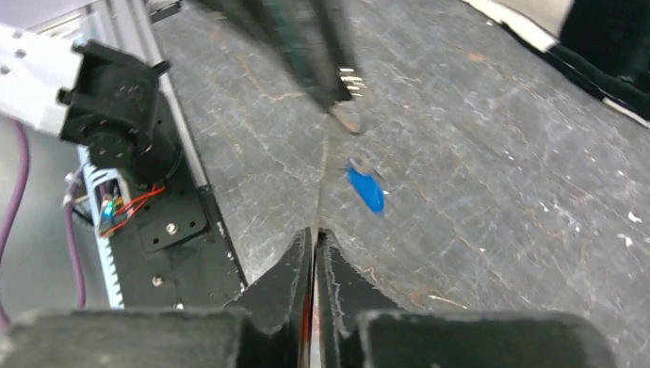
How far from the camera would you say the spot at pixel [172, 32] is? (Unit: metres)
0.543 m
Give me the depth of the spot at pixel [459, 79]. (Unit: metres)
0.460 m
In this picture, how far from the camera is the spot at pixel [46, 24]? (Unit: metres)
0.574 m
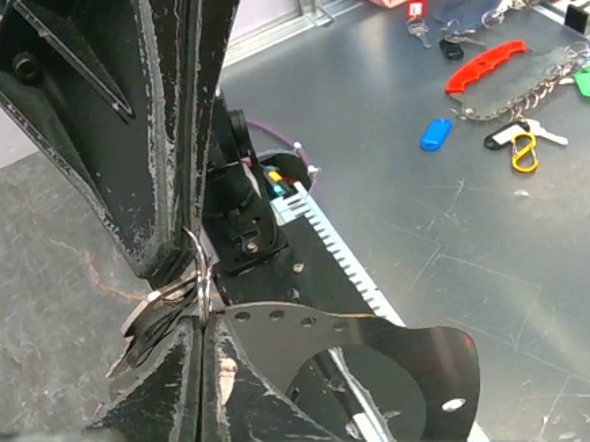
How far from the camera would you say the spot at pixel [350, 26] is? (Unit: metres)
0.849 m
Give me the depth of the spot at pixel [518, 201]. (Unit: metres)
0.591 m
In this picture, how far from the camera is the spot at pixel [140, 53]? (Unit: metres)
0.129 m
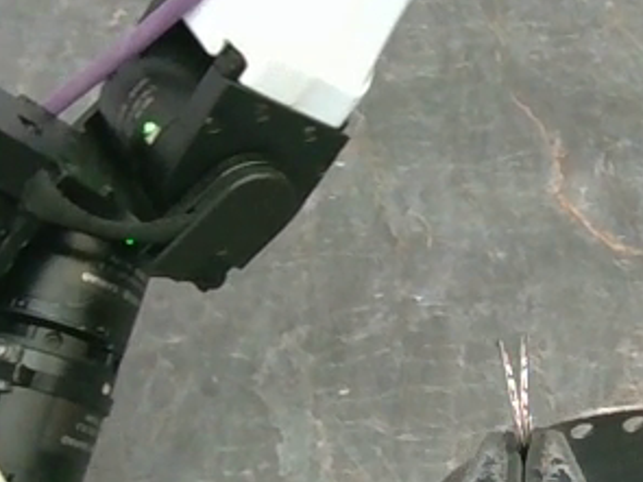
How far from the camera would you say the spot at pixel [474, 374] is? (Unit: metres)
0.536 m
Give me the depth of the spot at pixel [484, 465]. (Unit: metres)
0.125 m
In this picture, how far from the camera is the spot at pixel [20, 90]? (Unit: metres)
0.766 m
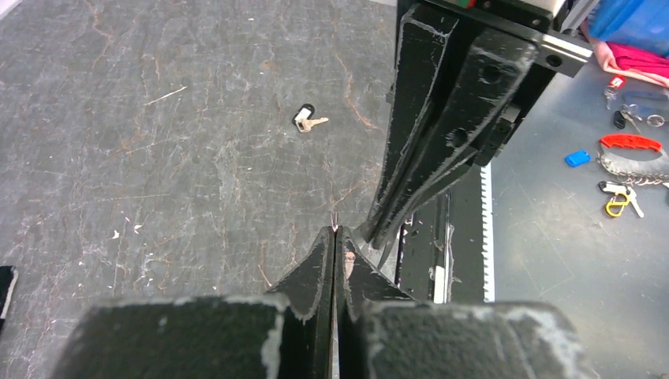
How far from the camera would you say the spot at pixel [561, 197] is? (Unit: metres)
0.528 m
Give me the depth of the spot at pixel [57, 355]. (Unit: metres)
0.348 m
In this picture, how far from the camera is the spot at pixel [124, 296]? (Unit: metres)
0.383 m
